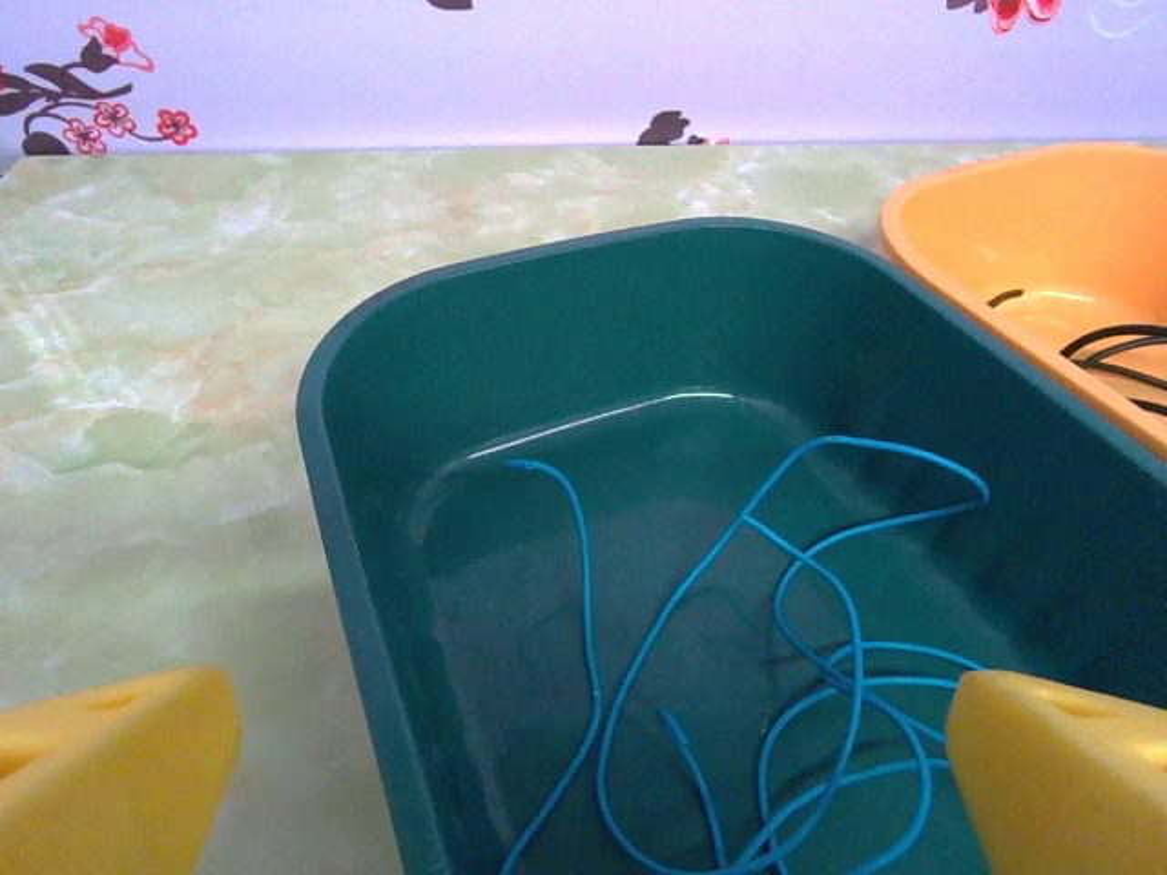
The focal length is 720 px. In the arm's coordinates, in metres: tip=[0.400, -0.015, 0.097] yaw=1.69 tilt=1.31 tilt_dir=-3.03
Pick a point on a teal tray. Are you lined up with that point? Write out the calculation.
Teal tray: pixel (365, 547)
Spot straight below the gripper: (575, 847)
Offset right in the image ≈ -0.043 m
Offset up in the image ≈ 0.035 m
Image right, in the arm's axes = (cos(yaw), sin(yaw)) = (cos(1.69), sin(1.69)) = (-0.119, 0.993)
Image up, in the arm's axes = (-sin(yaw), cos(yaw)) = (-0.993, -0.119)
Move = offset right * image right + offset up * image up = -0.043 * (-0.119, 0.993) + 0.035 * (-0.993, -0.119) = (-0.030, -0.047) m
New position = tip + move = (0.400, -0.015) + (-0.030, -0.047) = (0.370, -0.062) m
Length of the move = sqrt((-0.030)^2 + (-0.047)^2) = 0.056 m
Lined up (within 0.02 m)? 0.056 >= 0.02, so no
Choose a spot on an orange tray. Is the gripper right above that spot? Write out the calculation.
Orange tray: pixel (1022, 210)
Spot straight below the gripper: (575, 847)
Offset right in the image ≈ 0.164 m
Offset up in the image ≈ 0.214 m
Image right, in the arm's axes = (cos(yaw), sin(yaw)) = (cos(1.69), sin(1.69)) = (-0.119, 0.993)
Image up, in the arm's axes = (-sin(yaw), cos(yaw)) = (-0.993, -0.119)
Move = offset right * image right + offset up * image up = 0.164 * (-0.119, 0.993) + 0.214 * (-0.993, -0.119) = (-0.232, 0.137) m
New position = tip + move = (0.400, -0.015) + (-0.232, 0.137) = (0.168, 0.122) m
Length of the move = sqrt((-0.232)^2 + 0.137^2) = 0.269 m
Lined up (within 0.02 m)? 0.269 >= 0.02, so no
